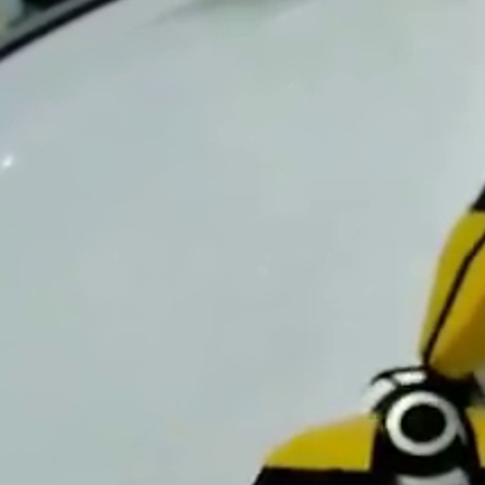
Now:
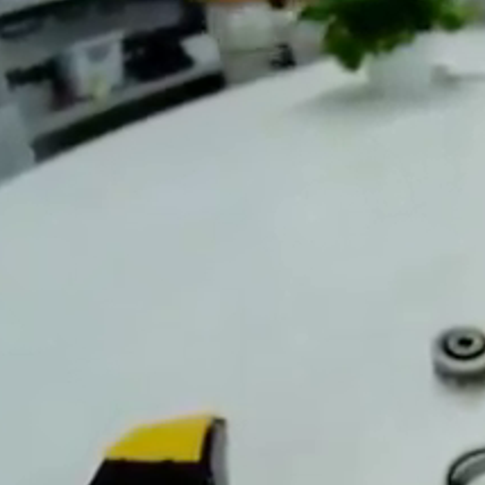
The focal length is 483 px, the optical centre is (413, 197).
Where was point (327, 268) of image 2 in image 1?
[178, 231]
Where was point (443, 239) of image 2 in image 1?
[368, 161]
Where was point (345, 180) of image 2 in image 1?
[227, 81]
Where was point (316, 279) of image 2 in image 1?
[158, 255]
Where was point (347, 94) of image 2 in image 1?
out of view
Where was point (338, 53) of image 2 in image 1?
out of view
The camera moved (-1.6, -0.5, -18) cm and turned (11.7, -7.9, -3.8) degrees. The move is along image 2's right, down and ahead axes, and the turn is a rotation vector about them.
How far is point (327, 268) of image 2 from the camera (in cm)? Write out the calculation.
Match in image 1: (178, 231)
Lens distortion: too large to triangulate
Estimated depth ≈ 41.0 cm
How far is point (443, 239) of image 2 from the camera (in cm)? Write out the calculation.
Match in image 1: (368, 161)
Lens distortion: small
With the camera's turn undone = (368, 161) rotated by (-11.7, 7.9, 3.8) degrees = (434, 259)
Disparity in y = 259 - 239 = 20 px
Pixels from centre = 259 - 197 = 62 px
Depth = (focal length * move down - pixels from centre * move ahead) / disparity = (483 * (-0.5) - 62 * (-18)) / 20 = (-241.5 - (-1116)) / 20 = 874.5 / 20 = 43.7 cm
